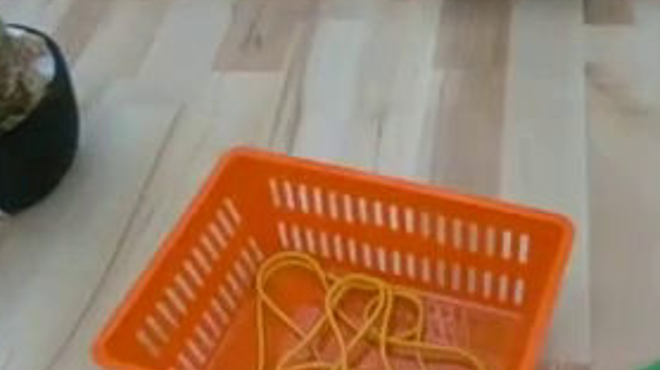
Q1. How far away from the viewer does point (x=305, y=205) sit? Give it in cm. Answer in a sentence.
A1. Measured from the camera, point (x=305, y=205) is 34.7 centimetres away.

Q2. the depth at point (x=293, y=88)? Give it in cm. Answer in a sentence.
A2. The distance between the lens and point (x=293, y=88) is 46.3 centimetres.

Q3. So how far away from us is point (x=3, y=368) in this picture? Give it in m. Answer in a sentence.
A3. The estimated depth of point (x=3, y=368) from the camera is 0.357 metres.

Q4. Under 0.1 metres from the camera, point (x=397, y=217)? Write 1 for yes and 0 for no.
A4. 0

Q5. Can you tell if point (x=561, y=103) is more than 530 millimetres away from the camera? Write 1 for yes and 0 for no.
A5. 0

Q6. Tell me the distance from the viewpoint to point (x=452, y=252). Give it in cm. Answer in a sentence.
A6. Point (x=452, y=252) is at a depth of 32.4 centimetres.

